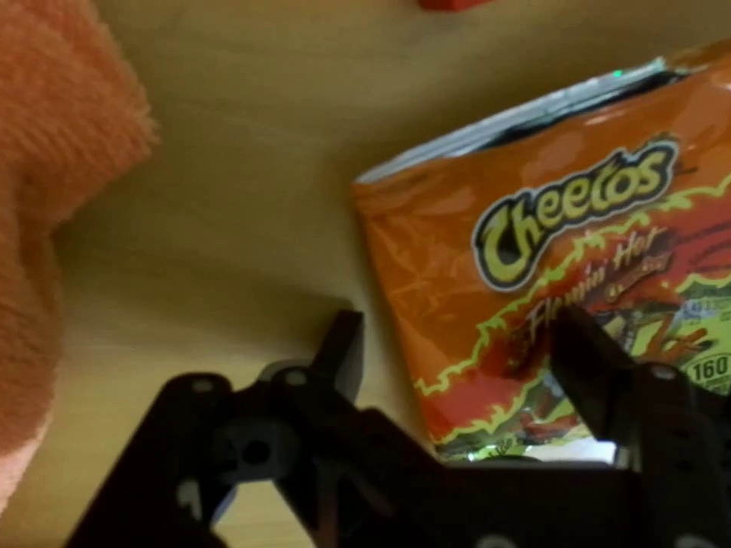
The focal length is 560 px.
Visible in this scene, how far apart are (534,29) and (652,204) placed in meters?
0.056

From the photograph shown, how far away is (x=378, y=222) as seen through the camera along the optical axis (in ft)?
0.460

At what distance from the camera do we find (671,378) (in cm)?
12.2

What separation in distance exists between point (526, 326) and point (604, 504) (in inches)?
2.83

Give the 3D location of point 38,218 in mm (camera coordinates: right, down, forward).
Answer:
(-54, -9, 92)

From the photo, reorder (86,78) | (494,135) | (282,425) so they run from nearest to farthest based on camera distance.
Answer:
1. (86,78)
2. (282,425)
3. (494,135)

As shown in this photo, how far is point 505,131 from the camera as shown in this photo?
0.137 m

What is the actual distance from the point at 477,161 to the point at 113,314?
0.096 m

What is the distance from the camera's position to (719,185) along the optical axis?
0.154 metres

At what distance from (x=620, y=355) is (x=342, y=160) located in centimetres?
8.2

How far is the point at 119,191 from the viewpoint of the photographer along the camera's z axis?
0.407 feet

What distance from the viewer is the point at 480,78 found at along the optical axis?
14.8cm

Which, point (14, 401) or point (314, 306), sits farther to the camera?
point (314, 306)

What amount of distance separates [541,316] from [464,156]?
0.166 feet

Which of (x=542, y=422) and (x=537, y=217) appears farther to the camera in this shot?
(x=542, y=422)

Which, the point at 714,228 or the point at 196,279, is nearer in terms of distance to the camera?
the point at 196,279

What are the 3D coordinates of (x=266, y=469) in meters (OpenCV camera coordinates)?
(-0.020, 0.041, 0.115)

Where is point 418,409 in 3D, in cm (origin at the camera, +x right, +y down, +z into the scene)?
(1.7, 4.4, 18.2)

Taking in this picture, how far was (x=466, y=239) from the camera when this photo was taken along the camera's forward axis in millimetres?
142

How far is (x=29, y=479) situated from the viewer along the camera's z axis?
14.1cm

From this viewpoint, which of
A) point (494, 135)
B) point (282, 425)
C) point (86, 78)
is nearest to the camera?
point (86, 78)

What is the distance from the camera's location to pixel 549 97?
138 millimetres

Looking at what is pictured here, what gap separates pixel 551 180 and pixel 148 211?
0.098 m
